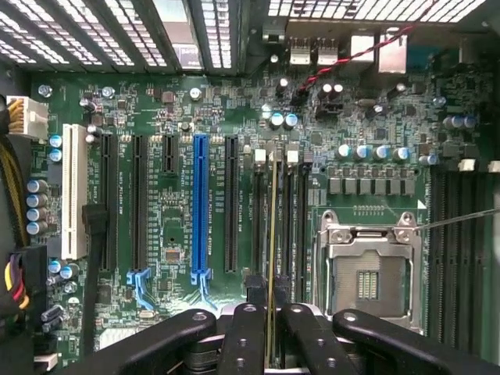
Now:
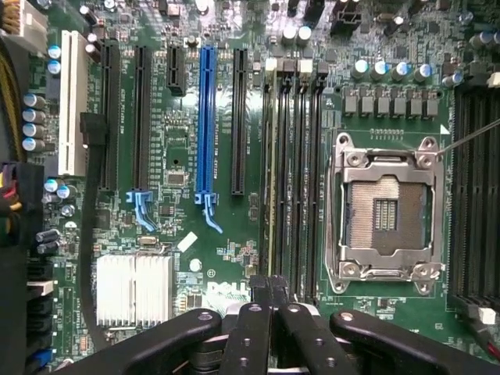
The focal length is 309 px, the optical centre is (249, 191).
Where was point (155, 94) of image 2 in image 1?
[152, 176]
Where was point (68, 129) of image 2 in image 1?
[70, 215]
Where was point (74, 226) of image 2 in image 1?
[77, 301]
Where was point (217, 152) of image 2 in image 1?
[211, 230]
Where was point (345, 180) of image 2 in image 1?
[330, 256]
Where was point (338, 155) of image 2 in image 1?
[324, 231]
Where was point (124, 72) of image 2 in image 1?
[122, 156]
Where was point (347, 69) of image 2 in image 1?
[331, 150]
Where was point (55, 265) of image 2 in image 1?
[59, 338]
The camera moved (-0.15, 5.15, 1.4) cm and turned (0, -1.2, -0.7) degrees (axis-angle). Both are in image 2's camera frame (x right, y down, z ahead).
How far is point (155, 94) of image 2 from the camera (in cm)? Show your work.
In image 1: (152, 176)
Lens distortion: small
With the camera's turn undone = (152, 176) rotated by (0, 1.2, 0.7) degrees = (159, 175)
Disparity in y = 175 − 94 = 81 px
Pixels from centre = 175 − 191 = -16 px
Depth = (focal length × move down − pixels from centre × move ahead) ÷ disparity = (309 × 5.15 − (-16) × 1.4) ÷ 81 = (1591.35 − (-22.4)) ÷ 81 = 1613.75 ÷ 81 = 19.9 cm
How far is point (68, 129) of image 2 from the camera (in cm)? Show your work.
In image 1: (70, 215)
Lens distortion: small
With the camera's turn undone = (70, 215) rotated by (0, 1.2, 0.7) degrees = (78, 213)
Disparity in y = 213 − 129 = 84 px
Pixels from centre = 213 − 191 = 22 px
Depth = (focal length × move down − pixels from centre × move ahead) ÷ disparity = (309 × 5.15 − 22 × 1.4) ÷ 84 = (1591.35 − 30.8) ÷ 84 = 1560.55 ÷ 84 = 18.6 cm
